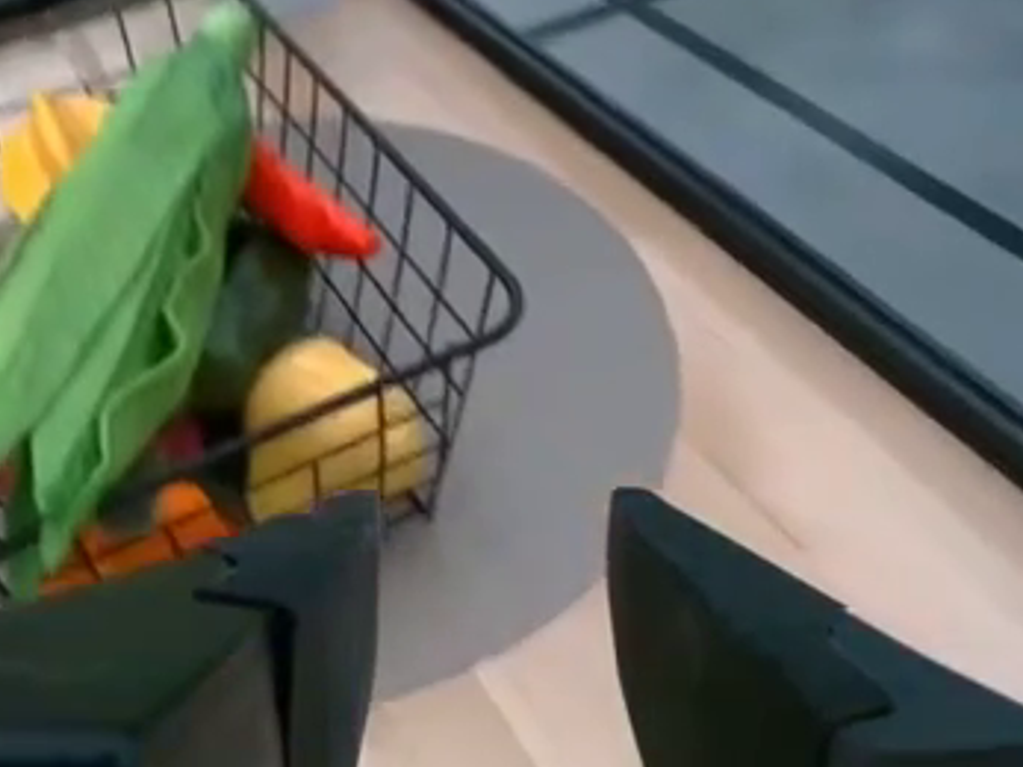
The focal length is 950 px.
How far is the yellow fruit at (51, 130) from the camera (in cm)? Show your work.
Real size ≈ 5.9 cm
Endpoints: (4, 195), (77, 95)
Size in the image = √((77 - 4)² + (195 - 95)²) = 124 px
Depth = focal length × real size / size in the image = 950 × 5.9 / 124 = 45.2 cm
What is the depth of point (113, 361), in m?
0.308
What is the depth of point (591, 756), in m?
0.341
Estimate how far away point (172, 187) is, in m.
0.371
